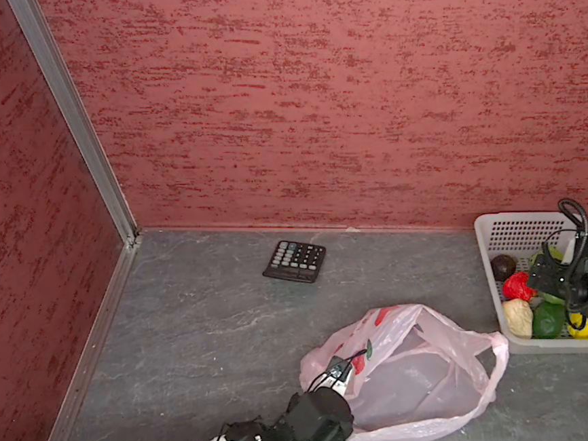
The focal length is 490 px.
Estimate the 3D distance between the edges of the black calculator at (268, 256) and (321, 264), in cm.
12.6
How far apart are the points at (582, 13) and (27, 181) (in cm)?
102.7
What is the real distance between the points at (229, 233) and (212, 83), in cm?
38.5
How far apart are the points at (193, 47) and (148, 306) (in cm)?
54.8
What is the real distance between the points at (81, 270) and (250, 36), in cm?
60.5
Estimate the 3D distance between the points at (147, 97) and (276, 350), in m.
0.58
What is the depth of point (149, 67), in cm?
94.2
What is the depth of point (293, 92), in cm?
97.1
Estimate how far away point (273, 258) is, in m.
1.16
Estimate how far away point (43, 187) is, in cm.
92.6
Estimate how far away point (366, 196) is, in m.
1.18
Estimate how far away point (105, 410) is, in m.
0.93
